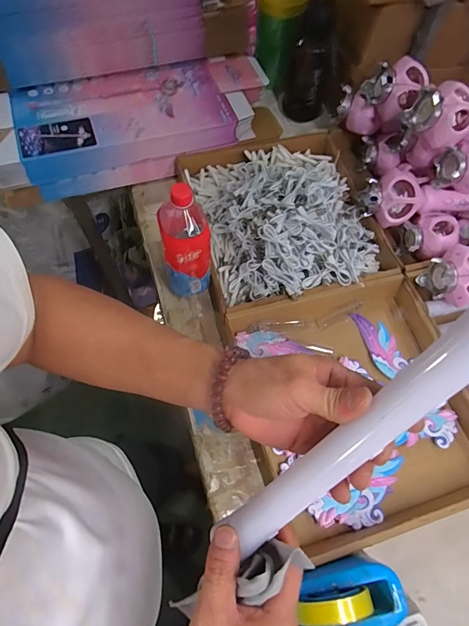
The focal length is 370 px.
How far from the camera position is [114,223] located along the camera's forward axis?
1.30m

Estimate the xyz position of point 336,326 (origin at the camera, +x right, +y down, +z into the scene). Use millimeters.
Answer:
(188, 26, 674)

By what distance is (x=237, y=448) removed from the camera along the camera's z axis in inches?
22.38

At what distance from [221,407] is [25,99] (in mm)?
819

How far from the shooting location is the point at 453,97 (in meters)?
0.62

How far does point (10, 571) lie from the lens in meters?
0.22

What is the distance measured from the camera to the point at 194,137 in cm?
77.0

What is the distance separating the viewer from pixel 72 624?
255mm

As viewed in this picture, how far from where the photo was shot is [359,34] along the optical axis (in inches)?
32.68

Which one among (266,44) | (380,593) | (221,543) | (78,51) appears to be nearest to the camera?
(221,543)

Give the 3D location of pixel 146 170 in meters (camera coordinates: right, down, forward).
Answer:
(-0.186, -0.299, 0.797)

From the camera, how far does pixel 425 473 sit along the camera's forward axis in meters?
0.56

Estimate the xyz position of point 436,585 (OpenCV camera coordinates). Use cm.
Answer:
(28.4, 38.3, 49.4)

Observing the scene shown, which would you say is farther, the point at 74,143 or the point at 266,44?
the point at 266,44

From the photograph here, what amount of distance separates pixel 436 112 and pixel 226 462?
0.67 m

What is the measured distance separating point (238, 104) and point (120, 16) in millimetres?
278

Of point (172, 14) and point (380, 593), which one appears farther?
point (172, 14)

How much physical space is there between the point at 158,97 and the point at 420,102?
0.51 meters

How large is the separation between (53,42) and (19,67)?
0.314ft

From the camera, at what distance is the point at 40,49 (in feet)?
2.49

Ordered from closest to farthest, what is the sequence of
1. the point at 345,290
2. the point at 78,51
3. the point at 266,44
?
1. the point at 345,290
2. the point at 78,51
3. the point at 266,44

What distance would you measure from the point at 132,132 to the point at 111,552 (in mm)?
716

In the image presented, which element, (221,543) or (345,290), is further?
(345,290)
